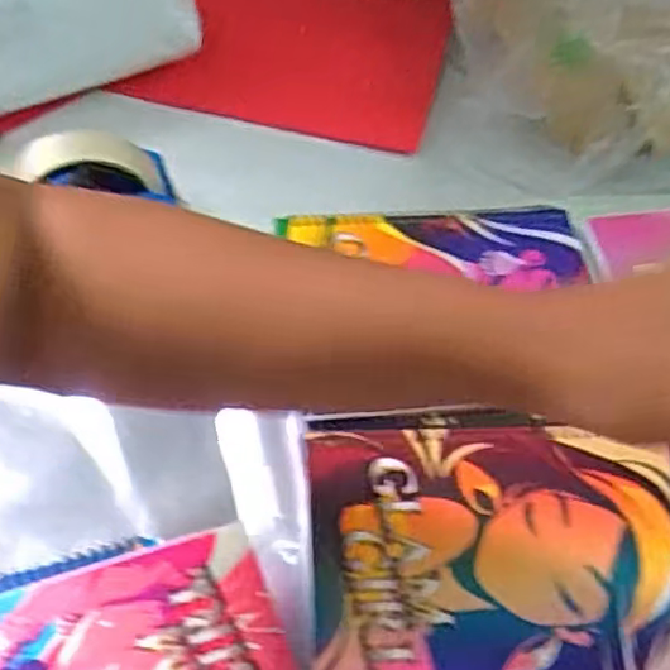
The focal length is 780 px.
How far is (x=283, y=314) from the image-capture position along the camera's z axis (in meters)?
0.263

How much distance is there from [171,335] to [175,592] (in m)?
0.164

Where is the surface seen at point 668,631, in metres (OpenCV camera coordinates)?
(0.160, 0.142, 0.358)

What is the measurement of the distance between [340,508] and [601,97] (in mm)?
380

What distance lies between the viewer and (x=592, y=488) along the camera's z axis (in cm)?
40.4

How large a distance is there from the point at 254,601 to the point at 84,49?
0.463 m

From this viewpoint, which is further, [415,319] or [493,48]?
[493,48]

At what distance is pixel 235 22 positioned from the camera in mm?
867

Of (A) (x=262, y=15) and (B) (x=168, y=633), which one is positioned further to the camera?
(A) (x=262, y=15)

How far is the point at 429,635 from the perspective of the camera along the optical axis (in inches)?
13.80

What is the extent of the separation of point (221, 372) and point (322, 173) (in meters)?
0.409

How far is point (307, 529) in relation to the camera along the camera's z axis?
0.397 meters

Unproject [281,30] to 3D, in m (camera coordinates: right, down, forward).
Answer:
(-0.056, -0.319, 0.862)

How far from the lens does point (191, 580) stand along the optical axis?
0.382 metres

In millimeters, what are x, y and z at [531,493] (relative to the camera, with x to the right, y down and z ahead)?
(103, 83, 398)

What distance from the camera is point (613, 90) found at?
58.3 centimetres

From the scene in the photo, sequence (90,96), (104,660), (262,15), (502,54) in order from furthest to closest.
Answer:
(262,15) → (90,96) → (502,54) → (104,660)

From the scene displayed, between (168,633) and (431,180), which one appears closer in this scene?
(168,633)

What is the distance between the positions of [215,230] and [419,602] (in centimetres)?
19.8

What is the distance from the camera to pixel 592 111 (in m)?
0.590

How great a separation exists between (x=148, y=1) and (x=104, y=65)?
0.226 ft

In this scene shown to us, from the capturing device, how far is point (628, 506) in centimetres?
39.8

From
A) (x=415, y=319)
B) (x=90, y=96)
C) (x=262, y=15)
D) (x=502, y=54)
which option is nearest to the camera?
(x=415, y=319)
